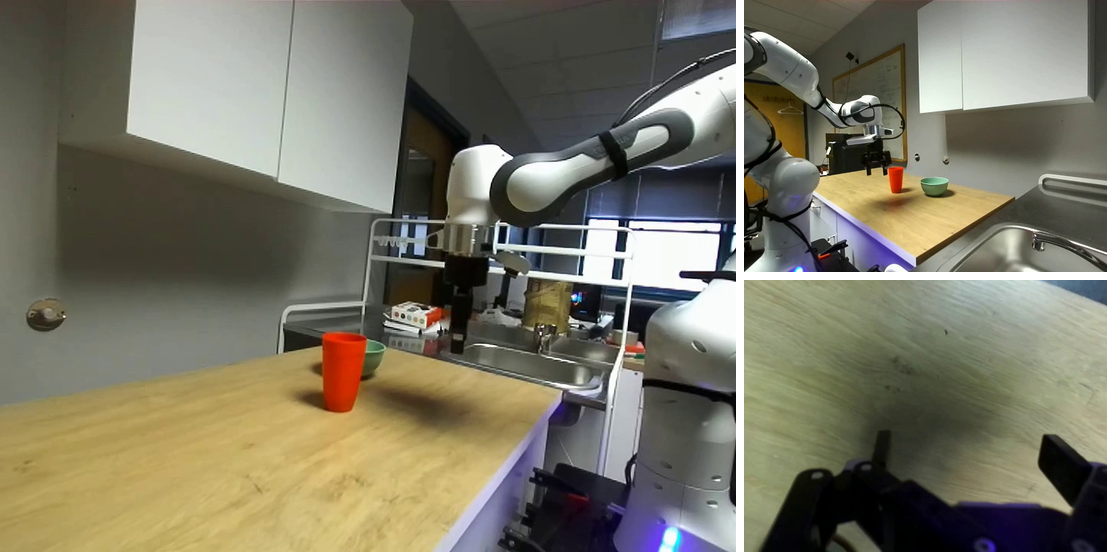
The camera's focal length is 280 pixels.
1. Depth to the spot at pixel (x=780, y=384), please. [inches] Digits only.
11.2
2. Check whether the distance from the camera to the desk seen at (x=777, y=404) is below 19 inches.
Yes
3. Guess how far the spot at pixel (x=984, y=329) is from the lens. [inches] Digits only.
10.4
